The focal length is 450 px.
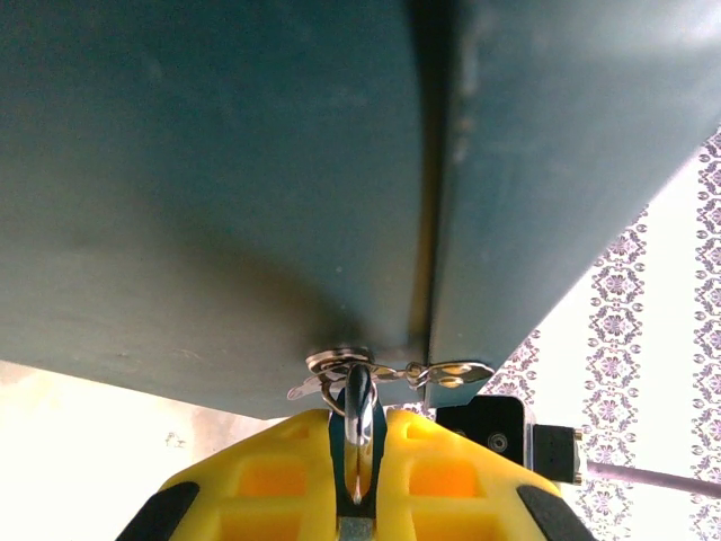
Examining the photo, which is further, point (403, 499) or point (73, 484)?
point (73, 484)

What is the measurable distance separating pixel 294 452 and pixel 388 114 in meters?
0.06

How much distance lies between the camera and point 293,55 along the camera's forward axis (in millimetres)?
30

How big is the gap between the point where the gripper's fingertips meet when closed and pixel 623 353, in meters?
0.65

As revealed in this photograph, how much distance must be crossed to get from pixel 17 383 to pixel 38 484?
0.03m

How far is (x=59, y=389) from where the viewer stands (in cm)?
11.7

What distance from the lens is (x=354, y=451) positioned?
2.69 inches

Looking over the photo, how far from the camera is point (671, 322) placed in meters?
0.61

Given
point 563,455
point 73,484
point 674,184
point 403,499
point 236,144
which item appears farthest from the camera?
point 674,184

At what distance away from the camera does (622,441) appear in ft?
1.95

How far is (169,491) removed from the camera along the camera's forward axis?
6.1 cm

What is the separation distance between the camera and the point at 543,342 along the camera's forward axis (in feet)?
2.10

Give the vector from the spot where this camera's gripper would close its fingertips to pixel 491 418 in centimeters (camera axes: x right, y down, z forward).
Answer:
(6.2, 3.1, 10.5)

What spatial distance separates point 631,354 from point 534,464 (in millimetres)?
531

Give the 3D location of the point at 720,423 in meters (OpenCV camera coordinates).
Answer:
(0.484, 0.196, 0.578)

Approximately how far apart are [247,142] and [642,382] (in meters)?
0.72

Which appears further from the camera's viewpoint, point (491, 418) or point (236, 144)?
point (491, 418)

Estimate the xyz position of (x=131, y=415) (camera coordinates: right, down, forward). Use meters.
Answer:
(-0.074, 0.047, 0.147)

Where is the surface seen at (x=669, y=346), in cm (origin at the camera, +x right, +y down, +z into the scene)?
(44.0, 10.0, 60.9)

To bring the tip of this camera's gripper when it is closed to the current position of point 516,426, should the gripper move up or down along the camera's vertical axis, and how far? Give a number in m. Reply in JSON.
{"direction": "down", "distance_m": 0.033}

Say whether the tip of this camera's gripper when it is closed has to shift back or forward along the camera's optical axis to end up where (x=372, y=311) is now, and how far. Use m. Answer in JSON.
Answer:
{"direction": "back", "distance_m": 0.028}

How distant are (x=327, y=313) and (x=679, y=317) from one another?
0.72m

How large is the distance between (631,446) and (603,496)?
7.6 centimetres

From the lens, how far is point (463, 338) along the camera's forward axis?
7.6 centimetres

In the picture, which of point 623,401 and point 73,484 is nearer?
point 73,484

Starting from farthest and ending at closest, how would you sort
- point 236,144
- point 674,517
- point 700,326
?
1. point 700,326
2. point 674,517
3. point 236,144

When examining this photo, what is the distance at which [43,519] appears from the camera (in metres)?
0.12
